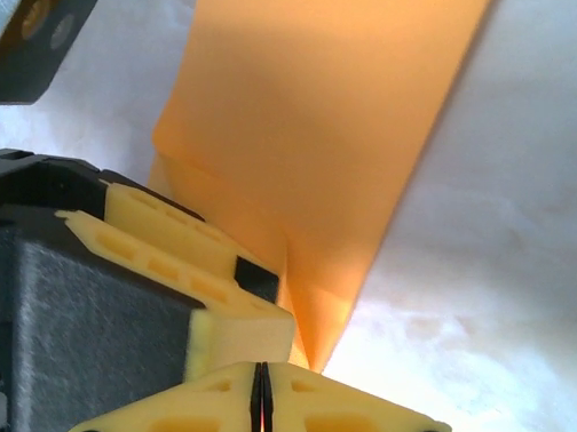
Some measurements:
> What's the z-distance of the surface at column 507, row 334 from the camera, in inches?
4.6 inches
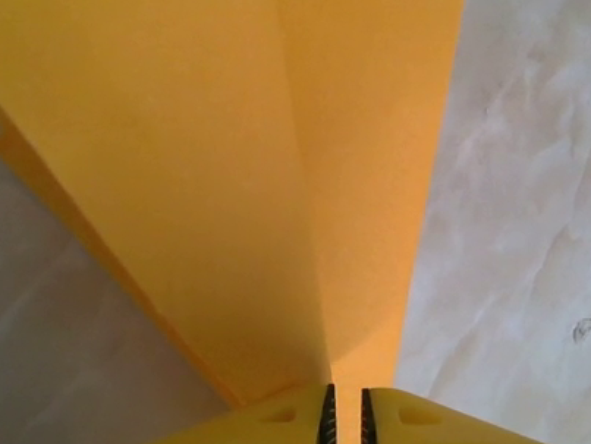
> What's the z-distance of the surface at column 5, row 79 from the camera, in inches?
3.0 inches
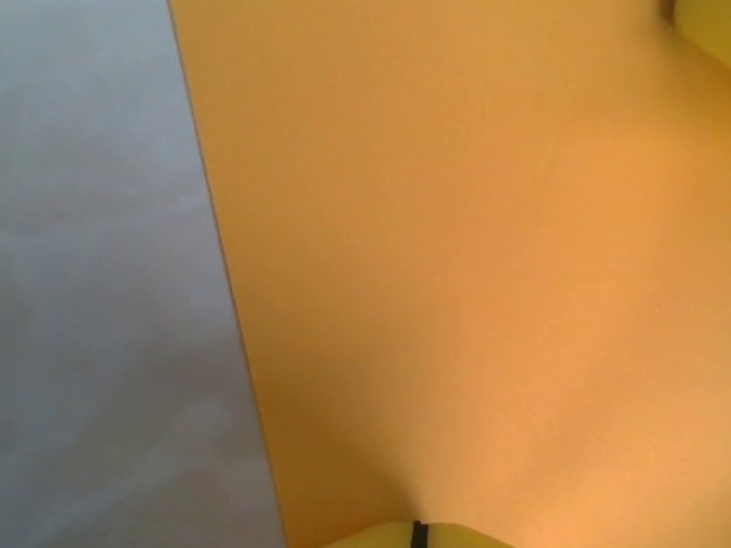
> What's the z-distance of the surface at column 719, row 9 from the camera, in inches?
3.8 inches
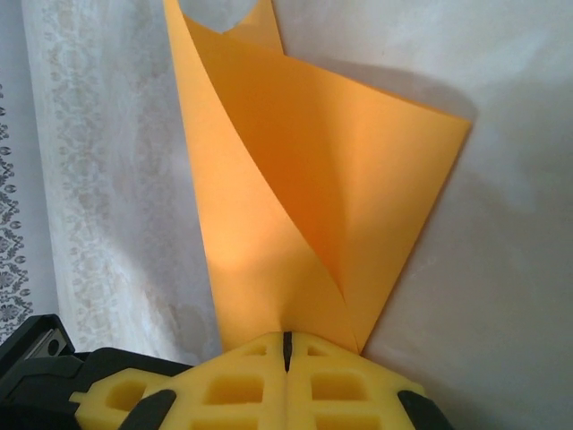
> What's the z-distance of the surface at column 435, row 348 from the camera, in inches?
2.7 inches
